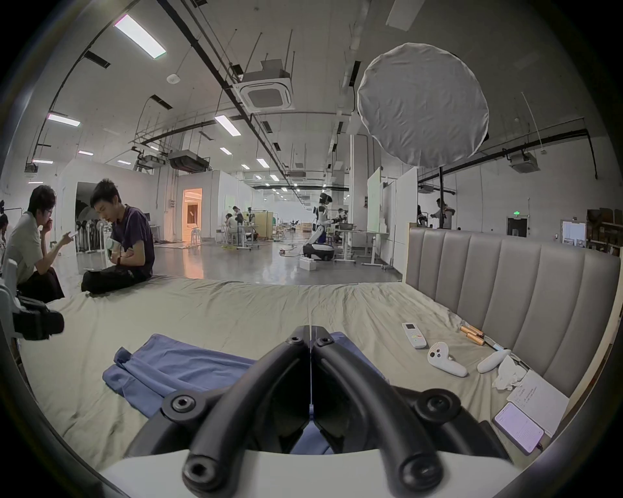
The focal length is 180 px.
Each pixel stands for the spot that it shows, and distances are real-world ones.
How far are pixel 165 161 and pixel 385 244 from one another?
8.361 metres

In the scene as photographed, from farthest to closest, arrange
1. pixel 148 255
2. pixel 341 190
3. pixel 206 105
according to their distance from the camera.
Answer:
1. pixel 341 190
2. pixel 206 105
3. pixel 148 255

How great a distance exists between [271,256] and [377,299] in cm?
394.8

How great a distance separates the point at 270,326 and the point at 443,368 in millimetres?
544

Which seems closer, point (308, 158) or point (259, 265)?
point (259, 265)

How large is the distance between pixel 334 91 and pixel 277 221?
5127 mm

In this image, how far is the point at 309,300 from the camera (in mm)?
822

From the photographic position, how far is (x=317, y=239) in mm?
4231

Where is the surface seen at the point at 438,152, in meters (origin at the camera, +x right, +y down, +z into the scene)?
(0.794, -0.605, 0.871)

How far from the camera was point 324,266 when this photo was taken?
3.685 m

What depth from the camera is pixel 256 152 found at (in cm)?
681.0

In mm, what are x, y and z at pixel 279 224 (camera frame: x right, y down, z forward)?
(-1275, -995, 7123)

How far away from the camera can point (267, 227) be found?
6857 mm

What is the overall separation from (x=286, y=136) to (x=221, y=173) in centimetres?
297.4

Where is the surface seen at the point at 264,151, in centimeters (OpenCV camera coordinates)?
(-194.0, -401.2, 671.8)

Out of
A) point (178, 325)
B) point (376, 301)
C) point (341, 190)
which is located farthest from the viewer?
point (341, 190)

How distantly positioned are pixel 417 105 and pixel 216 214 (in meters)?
7.079

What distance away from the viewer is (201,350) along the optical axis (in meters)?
0.402

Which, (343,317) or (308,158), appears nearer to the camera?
(343,317)

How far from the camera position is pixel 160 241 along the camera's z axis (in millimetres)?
5591

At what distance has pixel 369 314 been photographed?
684 mm

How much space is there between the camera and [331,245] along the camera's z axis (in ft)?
14.203

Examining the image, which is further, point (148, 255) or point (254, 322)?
point (148, 255)
